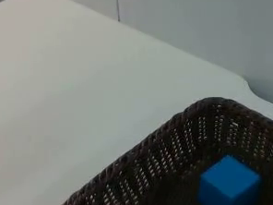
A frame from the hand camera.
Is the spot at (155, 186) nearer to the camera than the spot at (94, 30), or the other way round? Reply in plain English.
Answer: The spot at (155, 186) is closer.
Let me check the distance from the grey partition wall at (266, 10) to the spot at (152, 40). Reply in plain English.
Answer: Roughly 253 mm in a straight line.
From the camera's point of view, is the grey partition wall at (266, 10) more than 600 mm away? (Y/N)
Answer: Y
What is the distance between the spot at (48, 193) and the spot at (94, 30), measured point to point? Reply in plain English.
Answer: About 396 mm apart.
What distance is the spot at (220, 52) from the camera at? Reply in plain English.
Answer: About 908 mm from the camera.
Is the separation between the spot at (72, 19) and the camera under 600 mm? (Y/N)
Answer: N
